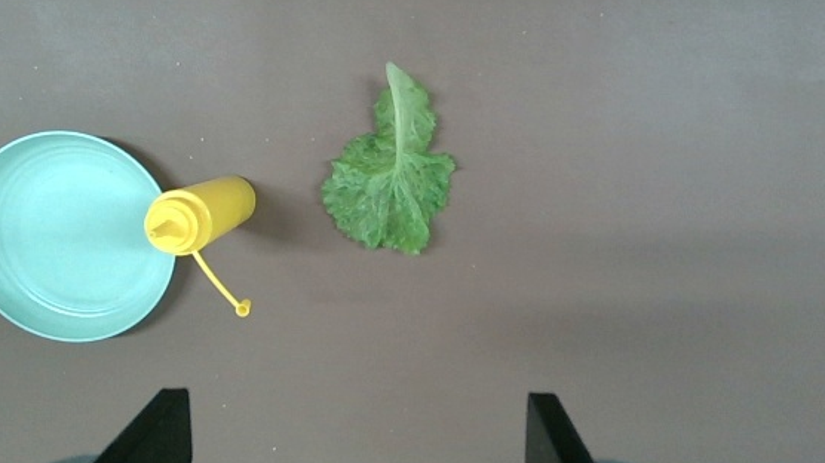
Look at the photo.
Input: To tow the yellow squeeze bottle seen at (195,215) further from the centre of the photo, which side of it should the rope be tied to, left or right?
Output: left
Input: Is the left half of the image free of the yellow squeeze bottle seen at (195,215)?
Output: no
